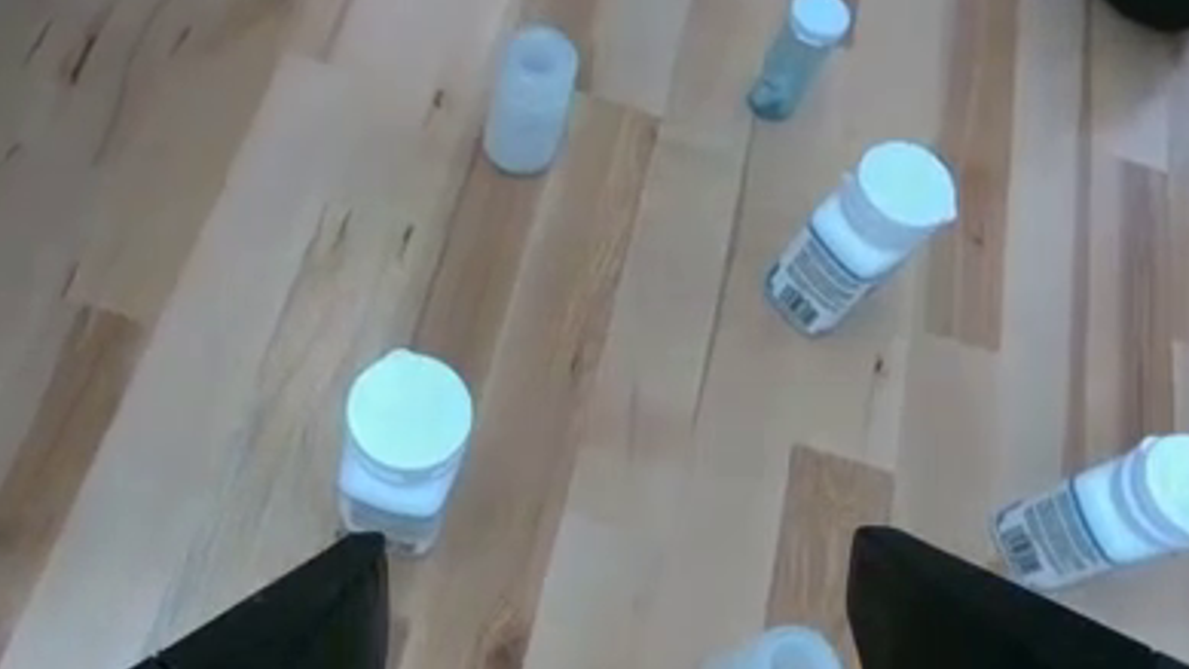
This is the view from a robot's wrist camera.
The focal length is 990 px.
> What's the distance from my viewpoint to the labelled bottle at (408, 410)? Use cm. Roughly is fine. Just the number.
30
> The white bottle at (890, 206): how wide? Use cm. Roughly is fine. Just the number.
4
> Estimate the true distance between the white bottle at (890, 206) and the labelled bottle at (408, 410). Use cm. Roughly is fine. Just the number.
20
> Sanity check: how long is the white bottle at (890, 206) really? Use cm. Roughly is fine. Just the number.
9
> What is the depth value of the white bottle at (890, 206)? Use cm. Roughly is fine. Just the number.
37
